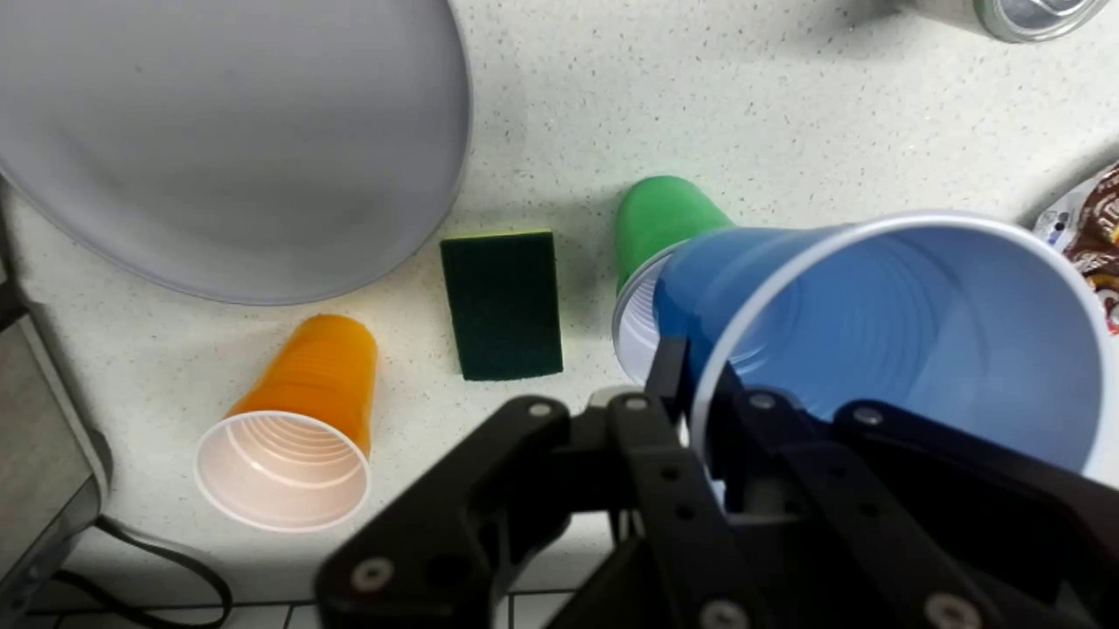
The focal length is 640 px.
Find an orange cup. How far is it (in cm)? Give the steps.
Location: (281, 457)
Opposite edges: (254, 385), (369, 486)
Apparent size = √((369 - 254)² + (486 - 385)²) = 153 px
Physical size ≈ 8.7 cm
Depth = focal length · physical size / apparent size = 640 · 8.7 / 153 = 36.4 cm
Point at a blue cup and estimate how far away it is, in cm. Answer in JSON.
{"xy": [922, 311], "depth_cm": 18.5}
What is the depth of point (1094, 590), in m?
0.09
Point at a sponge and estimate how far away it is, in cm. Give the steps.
Location: (499, 267)
Opposite edges: (451, 311), (557, 302)
Apparent size = √((557 - 451)² + (311 - 302)²) = 106 px
Physical size ≈ 6.9 cm
Depth = focal length · physical size / apparent size = 640 · 6.9 / 106 = 41.7 cm
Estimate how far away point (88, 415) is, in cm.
47.9
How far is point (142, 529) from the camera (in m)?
0.55
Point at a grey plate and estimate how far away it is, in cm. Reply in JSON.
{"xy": [234, 132], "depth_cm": 36.2}
